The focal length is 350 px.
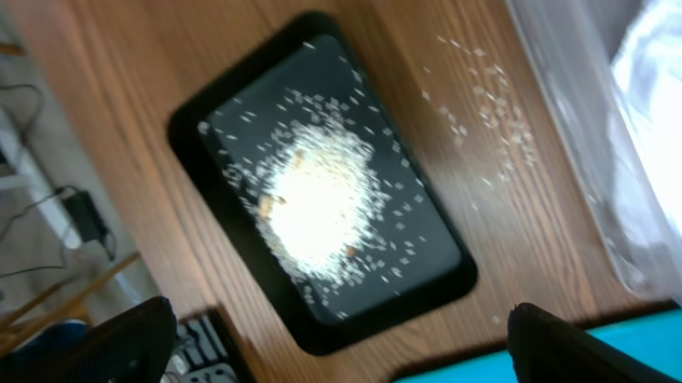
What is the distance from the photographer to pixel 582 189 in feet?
0.97

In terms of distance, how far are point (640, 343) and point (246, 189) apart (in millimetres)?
396

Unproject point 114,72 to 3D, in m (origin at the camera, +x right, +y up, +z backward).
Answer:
(-0.235, 0.123, -0.363)

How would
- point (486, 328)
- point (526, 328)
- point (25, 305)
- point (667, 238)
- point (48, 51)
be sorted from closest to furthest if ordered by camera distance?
point (526, 328)
point (667, 238)
point (486, 328)
point (48, 51)
point (25, 305)

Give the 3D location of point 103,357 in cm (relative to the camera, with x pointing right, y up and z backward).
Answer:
(-4.6, -3.2, -6.8)

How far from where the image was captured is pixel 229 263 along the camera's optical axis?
0.38 meters

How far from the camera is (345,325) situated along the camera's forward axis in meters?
0.37

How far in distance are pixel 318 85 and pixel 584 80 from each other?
0.22m

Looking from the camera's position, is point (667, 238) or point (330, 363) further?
point (330, 363)

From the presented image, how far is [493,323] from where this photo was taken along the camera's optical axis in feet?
1.11

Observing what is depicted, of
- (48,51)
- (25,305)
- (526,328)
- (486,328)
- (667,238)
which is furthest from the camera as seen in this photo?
(25,305)

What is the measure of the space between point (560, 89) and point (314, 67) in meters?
0.21

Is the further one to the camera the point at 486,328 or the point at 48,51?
the point at 48,51

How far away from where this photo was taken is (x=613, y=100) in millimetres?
267

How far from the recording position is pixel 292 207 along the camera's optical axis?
1.152 feet

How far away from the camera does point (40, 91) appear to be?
1.40 m

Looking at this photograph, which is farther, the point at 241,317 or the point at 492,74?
the point at 241,317

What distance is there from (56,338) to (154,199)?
1.19 m

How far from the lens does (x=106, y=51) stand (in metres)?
0.36

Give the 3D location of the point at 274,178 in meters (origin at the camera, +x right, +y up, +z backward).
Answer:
(-0.066, 0.013, -0.349)

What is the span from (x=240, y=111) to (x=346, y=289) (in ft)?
0.68

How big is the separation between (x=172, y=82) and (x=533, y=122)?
0.34 meters

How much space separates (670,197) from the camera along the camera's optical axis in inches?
10.54
